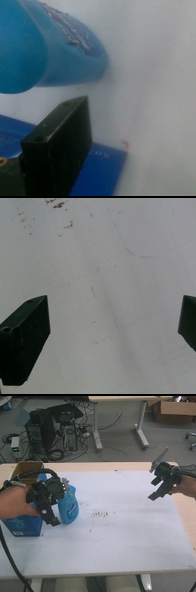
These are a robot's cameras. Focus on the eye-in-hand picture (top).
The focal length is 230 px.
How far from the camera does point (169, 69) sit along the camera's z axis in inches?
10.54

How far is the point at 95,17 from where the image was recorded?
28.2 centimetres

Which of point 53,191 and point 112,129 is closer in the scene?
point 53,191

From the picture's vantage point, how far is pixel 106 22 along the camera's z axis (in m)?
0.280

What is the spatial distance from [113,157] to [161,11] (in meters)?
0.182

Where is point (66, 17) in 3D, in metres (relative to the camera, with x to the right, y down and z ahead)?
(-0.028, -0.076, 0.228)

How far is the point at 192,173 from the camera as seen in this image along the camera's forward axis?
278 millimetres

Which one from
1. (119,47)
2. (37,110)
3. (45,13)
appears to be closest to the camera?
(45,13)

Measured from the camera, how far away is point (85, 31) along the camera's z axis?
0.827 feet

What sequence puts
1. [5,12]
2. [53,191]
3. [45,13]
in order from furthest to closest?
[45,13] > [5,12] > [53,191]

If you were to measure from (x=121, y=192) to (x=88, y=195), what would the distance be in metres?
0.124

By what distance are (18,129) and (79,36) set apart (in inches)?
5.66

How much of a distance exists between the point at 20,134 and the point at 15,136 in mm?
10

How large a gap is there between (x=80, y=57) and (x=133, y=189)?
7.79 inches

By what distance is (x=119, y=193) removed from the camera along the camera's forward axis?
30.8cm

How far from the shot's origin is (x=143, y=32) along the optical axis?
0.885 feet

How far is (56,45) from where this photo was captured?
6.16 inches

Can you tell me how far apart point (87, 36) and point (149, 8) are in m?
0.084

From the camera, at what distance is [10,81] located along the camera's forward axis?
0.445 feet

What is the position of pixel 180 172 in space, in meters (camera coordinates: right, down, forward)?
(0.107, 0.097, 0.282)

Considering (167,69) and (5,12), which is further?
(167,69)

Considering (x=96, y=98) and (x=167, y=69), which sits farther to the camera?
(x=96, y=98)

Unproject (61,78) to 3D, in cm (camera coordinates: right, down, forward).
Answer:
(-2.5, -1.4, 17.7)
